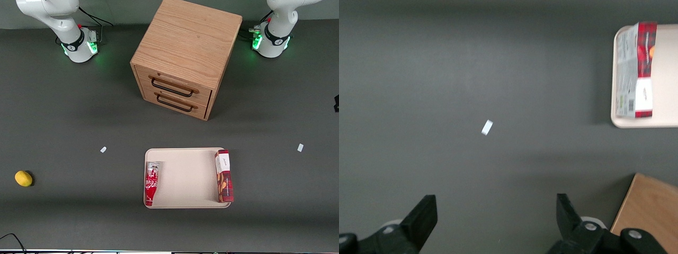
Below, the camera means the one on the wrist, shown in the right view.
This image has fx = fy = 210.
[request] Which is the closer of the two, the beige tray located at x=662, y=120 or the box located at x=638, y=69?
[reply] Closer: the box
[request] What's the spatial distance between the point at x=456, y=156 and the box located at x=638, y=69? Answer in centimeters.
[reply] roughly 52 cm
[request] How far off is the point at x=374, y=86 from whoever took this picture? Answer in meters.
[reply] Looks like 0.58 m.
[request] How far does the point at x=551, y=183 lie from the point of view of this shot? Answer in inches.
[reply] That's 24 in.
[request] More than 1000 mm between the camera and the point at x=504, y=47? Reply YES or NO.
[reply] NO
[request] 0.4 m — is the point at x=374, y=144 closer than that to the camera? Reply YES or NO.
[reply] NO
